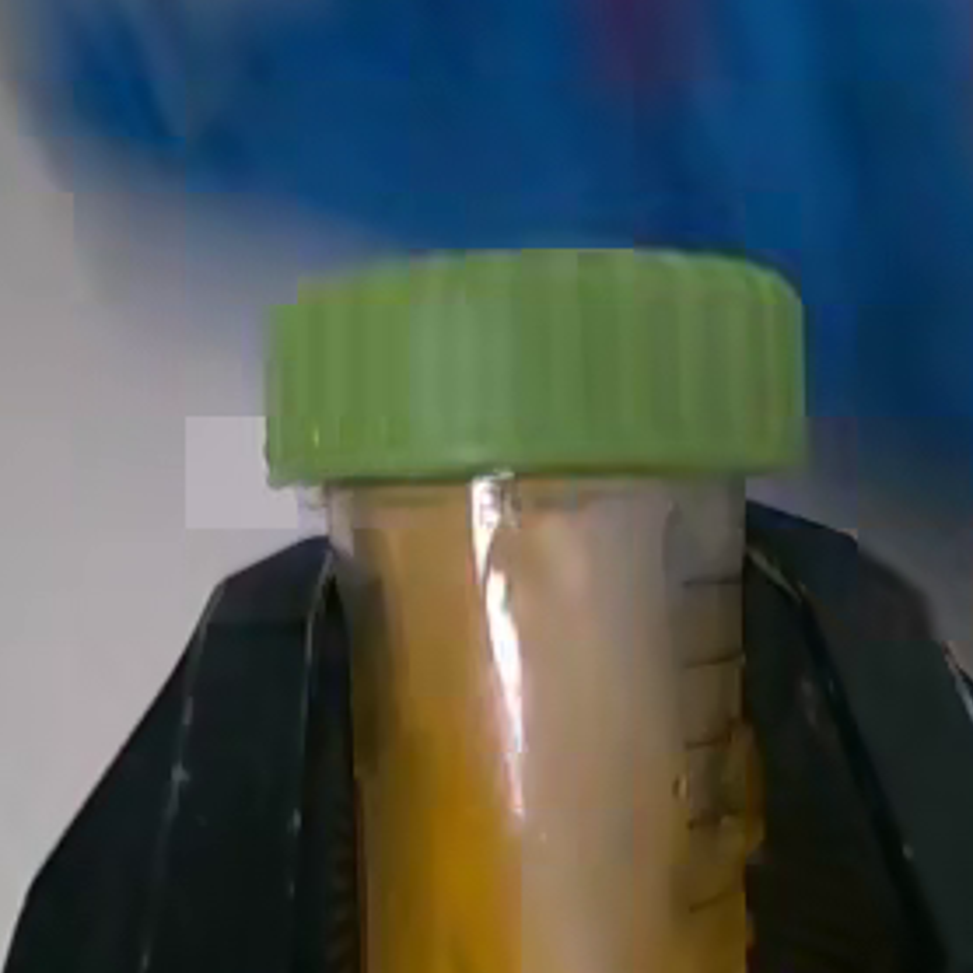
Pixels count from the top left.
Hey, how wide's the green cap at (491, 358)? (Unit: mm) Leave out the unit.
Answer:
12
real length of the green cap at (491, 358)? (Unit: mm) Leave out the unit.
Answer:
33
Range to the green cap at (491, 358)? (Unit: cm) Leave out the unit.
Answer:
8
